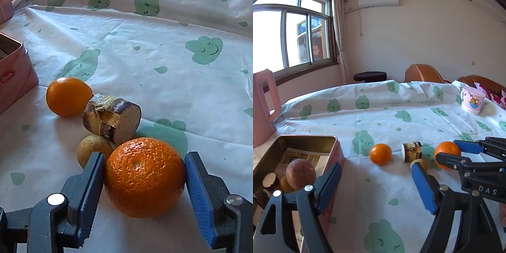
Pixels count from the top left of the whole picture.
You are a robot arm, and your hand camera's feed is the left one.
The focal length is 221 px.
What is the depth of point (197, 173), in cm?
9.4
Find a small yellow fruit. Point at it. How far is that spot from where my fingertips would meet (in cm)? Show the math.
Where the fingertips would meet: pixel (144, 161), depth: about 12.9 cm
Small yellow fruit: pixel (93, 145), depth: about 13.8 cm
Ahead = object depth - fingertip depth = 13.8 - 12.9 = 0.9 cm
Right of the fingertips: about -3.3 cm
Down from the fingertips: about -0.8 cm
Distance = sqrt(ahead^2 + right^2 + down^2) = sqrt(0.9^2 + (-3.3)^2 + (-0.8)^2) = 3.5 cm
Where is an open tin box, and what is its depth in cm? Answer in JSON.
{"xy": [12, 72], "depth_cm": 18.9}
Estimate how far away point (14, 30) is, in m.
0.34
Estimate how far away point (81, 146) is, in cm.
13.8
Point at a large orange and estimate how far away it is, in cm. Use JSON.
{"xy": [145, 176], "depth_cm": 10.2}
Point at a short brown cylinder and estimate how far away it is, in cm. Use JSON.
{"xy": [113, 118], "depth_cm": 14.4}
